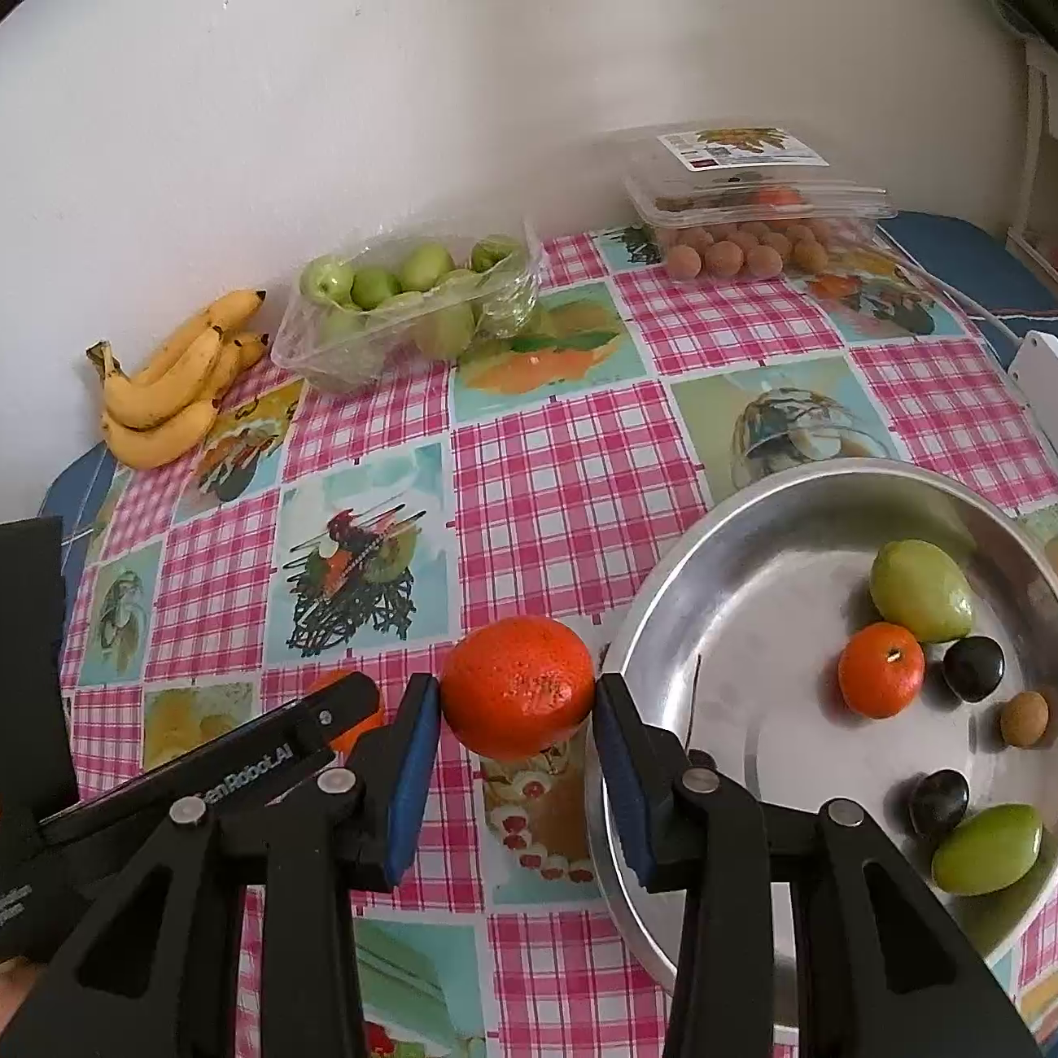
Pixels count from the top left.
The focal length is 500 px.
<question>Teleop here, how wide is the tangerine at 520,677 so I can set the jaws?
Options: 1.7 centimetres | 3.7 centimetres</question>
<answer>3.7 centimetres</answer>
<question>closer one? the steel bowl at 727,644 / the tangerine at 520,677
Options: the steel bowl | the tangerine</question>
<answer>the tangerine</answer>
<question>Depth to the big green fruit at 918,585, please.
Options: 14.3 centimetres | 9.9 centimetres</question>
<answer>14.3 centimetres</answer>
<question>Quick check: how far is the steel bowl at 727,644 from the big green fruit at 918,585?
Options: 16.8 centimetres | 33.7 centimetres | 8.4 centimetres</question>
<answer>8.4 centimetres</answer>
